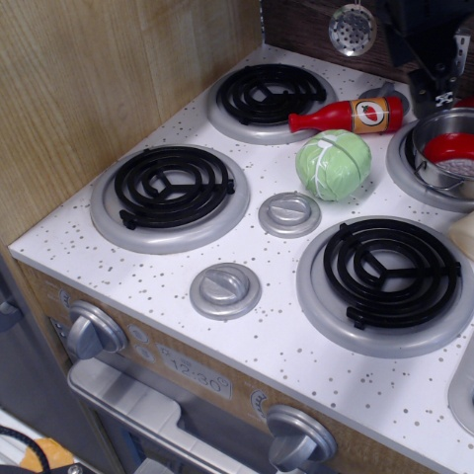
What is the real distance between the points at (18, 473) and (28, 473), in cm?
0.4
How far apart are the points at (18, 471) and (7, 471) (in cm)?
0.5
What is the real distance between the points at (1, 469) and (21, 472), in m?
0.009
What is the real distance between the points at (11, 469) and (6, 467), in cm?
0.3
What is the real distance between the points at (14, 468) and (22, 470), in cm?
0.4
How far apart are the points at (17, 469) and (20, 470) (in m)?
0.002
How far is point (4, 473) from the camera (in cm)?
26.9
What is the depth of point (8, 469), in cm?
27.1
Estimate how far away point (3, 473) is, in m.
0.269
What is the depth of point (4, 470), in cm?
27.0
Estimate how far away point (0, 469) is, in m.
0.271
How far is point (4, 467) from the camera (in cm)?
27.1
